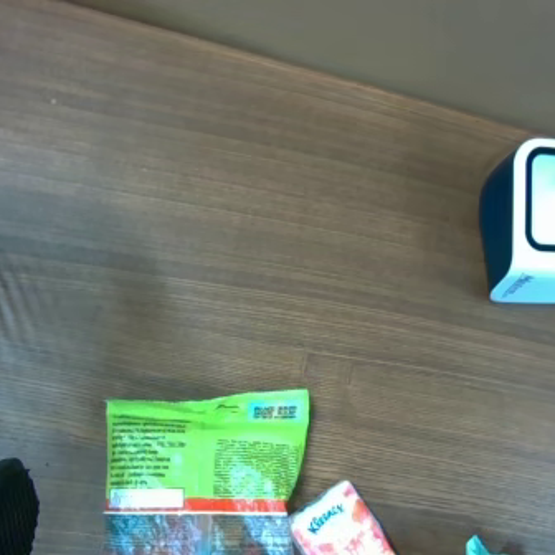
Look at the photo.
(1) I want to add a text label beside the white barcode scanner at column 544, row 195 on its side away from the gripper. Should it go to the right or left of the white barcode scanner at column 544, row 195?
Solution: Right.
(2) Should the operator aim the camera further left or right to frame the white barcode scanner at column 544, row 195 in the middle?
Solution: Right.
